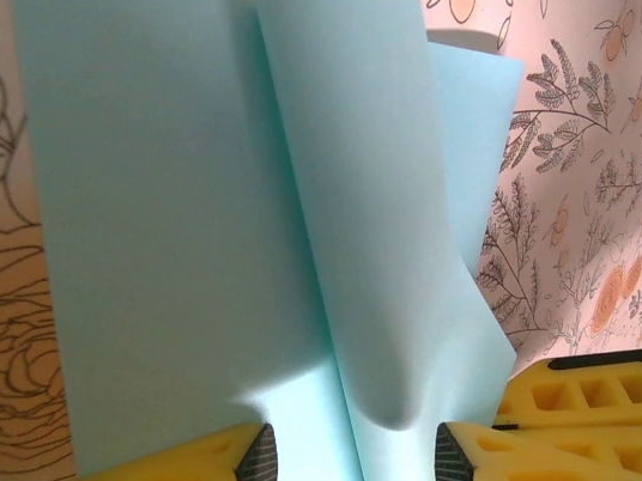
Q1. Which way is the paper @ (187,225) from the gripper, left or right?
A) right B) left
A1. B)

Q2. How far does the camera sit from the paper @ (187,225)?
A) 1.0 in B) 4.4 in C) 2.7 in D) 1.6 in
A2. C)

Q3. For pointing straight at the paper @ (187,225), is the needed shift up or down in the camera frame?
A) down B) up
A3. B)

